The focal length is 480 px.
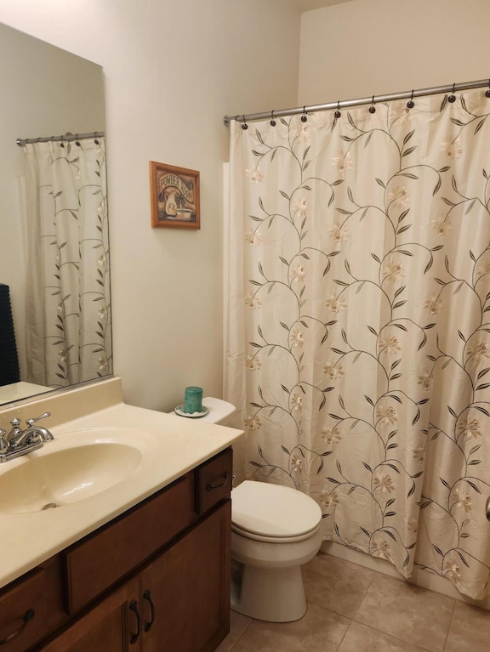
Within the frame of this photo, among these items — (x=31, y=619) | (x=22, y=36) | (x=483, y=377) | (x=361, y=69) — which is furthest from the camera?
(x=361, y=69)

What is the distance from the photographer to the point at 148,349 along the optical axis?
192 cm

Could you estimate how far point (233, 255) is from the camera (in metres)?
2.21

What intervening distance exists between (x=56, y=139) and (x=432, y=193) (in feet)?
4.34

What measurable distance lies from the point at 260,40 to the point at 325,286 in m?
1.27

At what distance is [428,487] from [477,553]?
0.30 m

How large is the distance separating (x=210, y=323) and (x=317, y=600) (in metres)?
1.28

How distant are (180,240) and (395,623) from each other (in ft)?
5.80

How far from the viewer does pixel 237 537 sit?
179 centimetres

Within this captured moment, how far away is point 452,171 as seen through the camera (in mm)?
1788

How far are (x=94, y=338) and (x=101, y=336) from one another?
0.10ft

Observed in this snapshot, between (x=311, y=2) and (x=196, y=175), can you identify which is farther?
(x=311, y=2)

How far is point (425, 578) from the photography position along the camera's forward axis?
6.80 feet

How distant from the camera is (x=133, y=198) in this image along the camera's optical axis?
1.78 meters

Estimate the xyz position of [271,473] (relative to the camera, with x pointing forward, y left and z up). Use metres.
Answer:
(2.33, -0.13, -0.72)

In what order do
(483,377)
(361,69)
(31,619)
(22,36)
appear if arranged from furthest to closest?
(361,69) → (483,377) → (22,36) → (31,619)

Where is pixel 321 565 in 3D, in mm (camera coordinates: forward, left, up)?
(2212, -356, -1120)

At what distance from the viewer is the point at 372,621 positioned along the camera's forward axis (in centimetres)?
187

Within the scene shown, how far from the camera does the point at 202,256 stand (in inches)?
84.7

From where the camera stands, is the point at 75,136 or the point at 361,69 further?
the point at 361,69

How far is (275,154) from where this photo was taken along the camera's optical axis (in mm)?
2108

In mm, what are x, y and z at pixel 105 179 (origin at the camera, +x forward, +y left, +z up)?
(1678, 477, 501)

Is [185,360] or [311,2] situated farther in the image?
[311,2]
